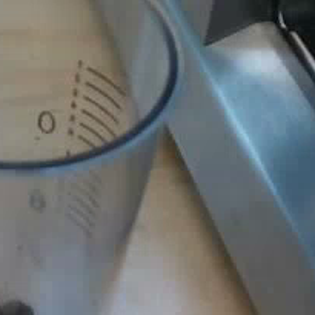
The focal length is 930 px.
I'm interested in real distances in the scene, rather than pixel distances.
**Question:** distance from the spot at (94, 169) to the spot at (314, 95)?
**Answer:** 11.2 centimeters.

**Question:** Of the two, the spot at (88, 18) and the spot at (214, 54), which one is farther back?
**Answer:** The spot at (214, 54).

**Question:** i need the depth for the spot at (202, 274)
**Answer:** 25.6 centimeters.

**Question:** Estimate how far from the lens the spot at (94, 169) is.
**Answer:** 12.8 centimeters.

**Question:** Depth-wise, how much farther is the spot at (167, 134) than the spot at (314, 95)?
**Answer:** 5.9 centimeters.

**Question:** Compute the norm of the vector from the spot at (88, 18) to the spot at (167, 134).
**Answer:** 13.0 centimeters.

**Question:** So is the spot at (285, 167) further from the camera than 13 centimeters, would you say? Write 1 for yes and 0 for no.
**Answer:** 1

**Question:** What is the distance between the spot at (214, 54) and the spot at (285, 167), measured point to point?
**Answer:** 4.1 centimeters.

